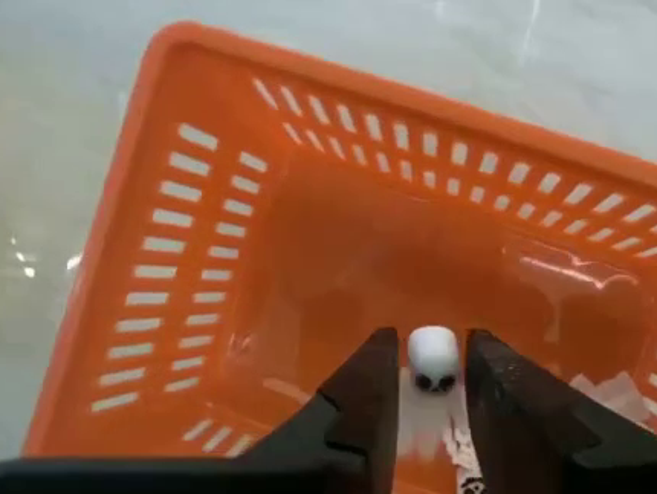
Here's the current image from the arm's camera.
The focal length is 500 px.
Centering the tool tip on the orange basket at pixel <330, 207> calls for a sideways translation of 3.1 cm left.
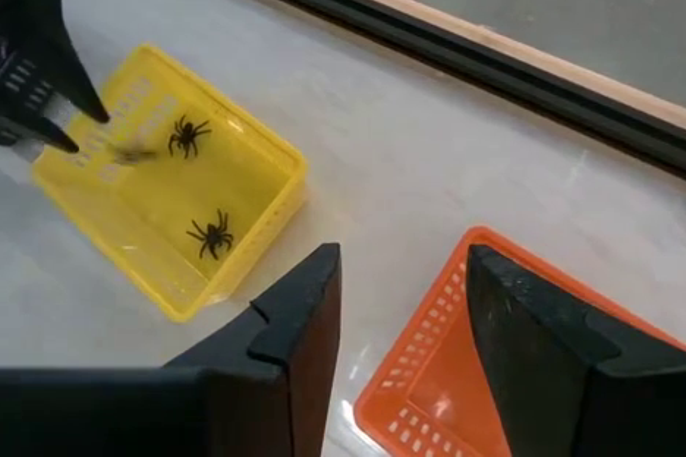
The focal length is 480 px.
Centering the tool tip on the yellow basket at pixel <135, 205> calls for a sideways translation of 17.7 cm left.
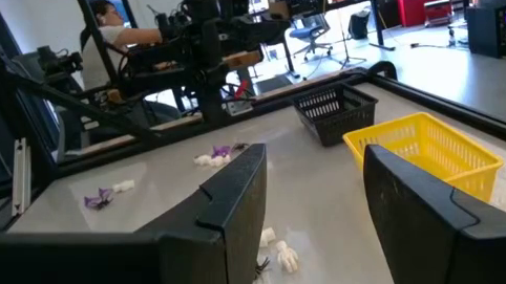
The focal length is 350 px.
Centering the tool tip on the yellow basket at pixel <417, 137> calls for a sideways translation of 14.8 cm right.
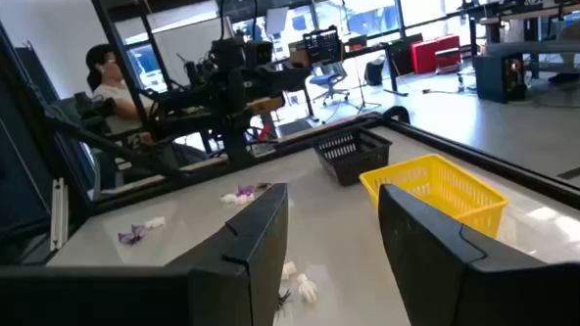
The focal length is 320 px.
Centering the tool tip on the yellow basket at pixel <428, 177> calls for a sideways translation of 14.8 cm right.
